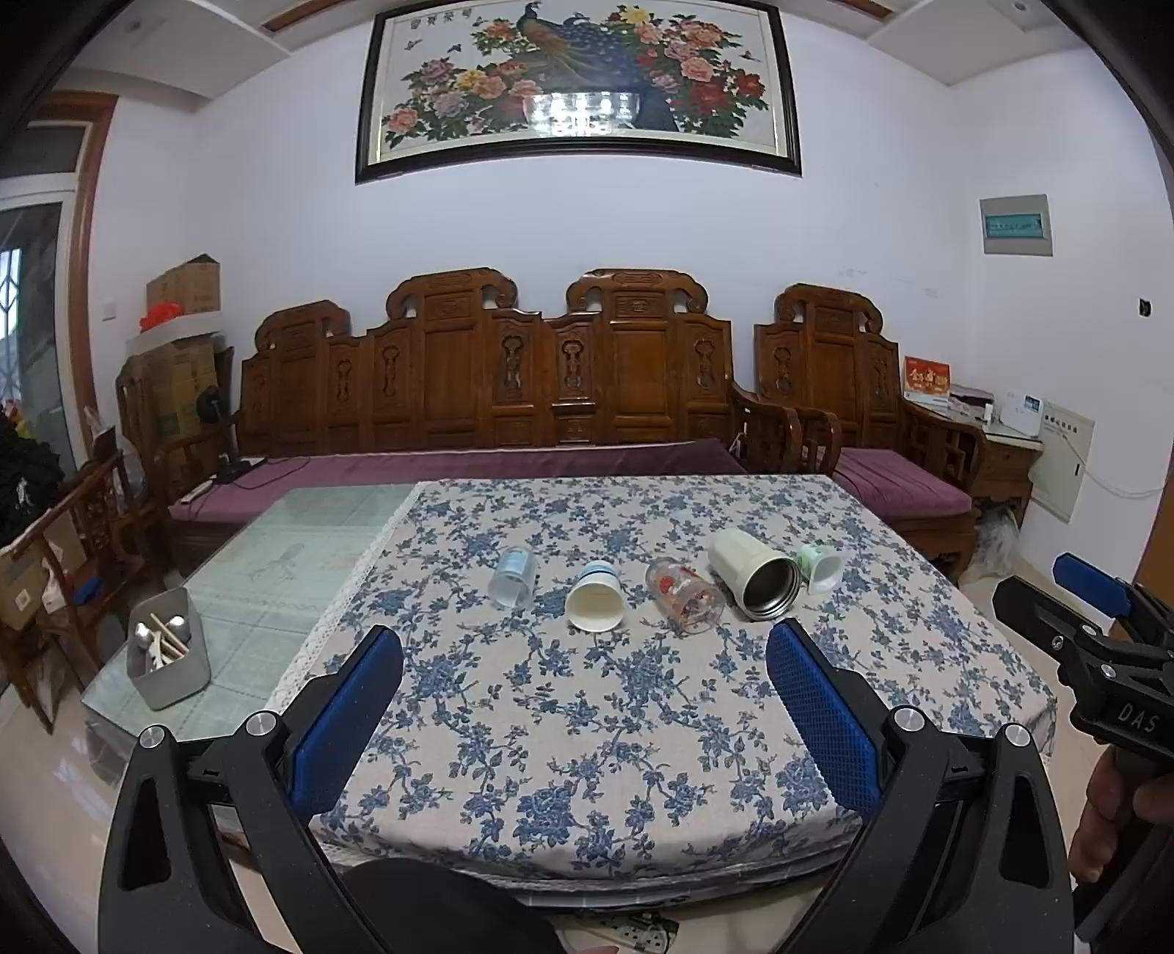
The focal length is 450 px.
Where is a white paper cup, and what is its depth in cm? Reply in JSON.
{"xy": [596, 594], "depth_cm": 52.9}
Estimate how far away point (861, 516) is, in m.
0.814
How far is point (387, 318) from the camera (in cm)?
157.7
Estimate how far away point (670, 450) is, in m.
1.523
